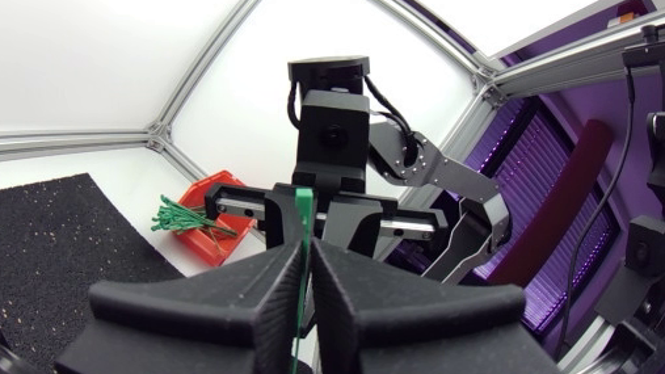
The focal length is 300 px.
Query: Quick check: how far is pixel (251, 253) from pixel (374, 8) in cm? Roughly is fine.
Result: 76 centimetres
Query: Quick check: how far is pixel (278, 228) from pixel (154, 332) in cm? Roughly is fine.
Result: 13 centimetres
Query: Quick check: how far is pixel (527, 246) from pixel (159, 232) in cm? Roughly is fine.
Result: 234 centimetres
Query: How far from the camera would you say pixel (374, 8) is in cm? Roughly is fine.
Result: 74 centimetres
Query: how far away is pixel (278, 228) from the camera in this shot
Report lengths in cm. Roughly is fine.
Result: 17 centimetres
